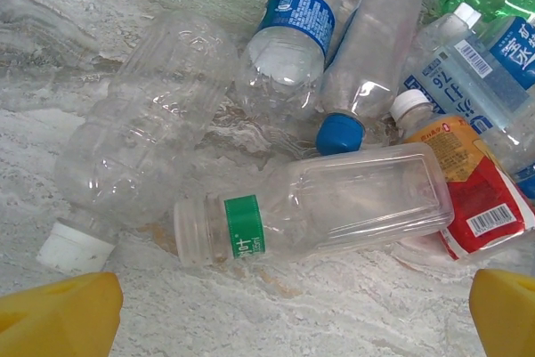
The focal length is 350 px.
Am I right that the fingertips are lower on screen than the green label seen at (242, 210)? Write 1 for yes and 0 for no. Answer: 1.
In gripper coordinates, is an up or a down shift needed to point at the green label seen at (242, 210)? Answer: Down.
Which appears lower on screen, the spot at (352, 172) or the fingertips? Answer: The fingertips.
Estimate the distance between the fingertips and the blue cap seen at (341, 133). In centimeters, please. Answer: 15.5 centimeters.
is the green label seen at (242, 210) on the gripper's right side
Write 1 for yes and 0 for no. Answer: 0
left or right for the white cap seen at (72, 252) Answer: Left.
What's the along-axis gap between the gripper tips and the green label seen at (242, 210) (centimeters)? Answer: 9.7 centimeters.
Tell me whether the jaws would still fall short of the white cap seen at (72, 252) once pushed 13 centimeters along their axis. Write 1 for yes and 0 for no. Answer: 0
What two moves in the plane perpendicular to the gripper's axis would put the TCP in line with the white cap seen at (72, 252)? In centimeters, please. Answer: 10.8 centimeters left; 4.2 centimeters down.
